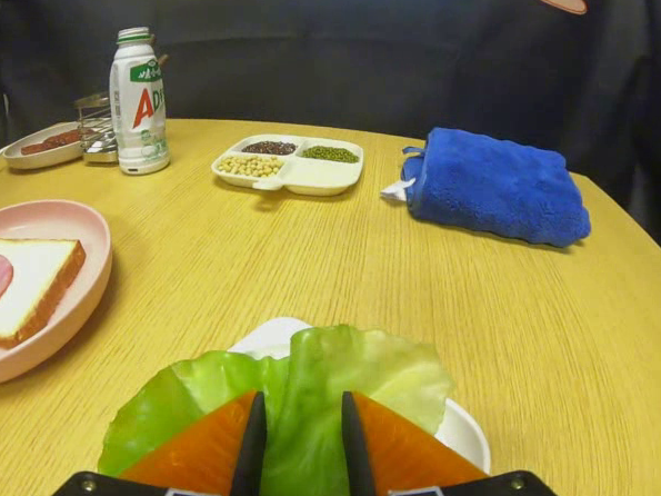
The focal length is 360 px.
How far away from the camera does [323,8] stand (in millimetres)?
509

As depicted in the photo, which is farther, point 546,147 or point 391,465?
point 546,147

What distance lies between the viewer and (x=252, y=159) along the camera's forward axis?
1.268ft

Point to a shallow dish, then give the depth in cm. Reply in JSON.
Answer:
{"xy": [43, 145], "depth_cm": 44.3}

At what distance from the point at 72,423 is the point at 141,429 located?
6.6 centimetres

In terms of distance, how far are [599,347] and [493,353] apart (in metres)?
0.088

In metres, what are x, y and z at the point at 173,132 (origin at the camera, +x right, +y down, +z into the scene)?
(-0.264, -0.227, 0.539)

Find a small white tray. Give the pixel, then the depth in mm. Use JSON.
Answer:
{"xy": [467, 432], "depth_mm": 133}

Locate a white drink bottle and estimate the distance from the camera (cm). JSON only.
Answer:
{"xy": [139, 103], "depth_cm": 33.6}

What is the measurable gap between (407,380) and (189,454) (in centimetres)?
9.8

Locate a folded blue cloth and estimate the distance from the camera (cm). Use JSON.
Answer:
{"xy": [497, 185], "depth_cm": 29.9}

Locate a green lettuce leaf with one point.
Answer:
(308, 368)

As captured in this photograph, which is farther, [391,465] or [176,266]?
[176,266]

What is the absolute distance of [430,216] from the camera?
32.4 cm

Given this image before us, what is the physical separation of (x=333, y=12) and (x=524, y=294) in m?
0.608

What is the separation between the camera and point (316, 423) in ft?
0.413

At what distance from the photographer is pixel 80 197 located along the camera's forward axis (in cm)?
33.7

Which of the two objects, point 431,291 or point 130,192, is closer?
point 431,291

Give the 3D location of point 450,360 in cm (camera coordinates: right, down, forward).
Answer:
(7.1, 7.5, 19.1)

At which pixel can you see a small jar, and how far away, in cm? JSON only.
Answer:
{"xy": [97, 129], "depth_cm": 38.7}

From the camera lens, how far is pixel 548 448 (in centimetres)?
12.7

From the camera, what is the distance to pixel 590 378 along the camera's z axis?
0.535ft

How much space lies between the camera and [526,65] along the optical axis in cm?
51.4
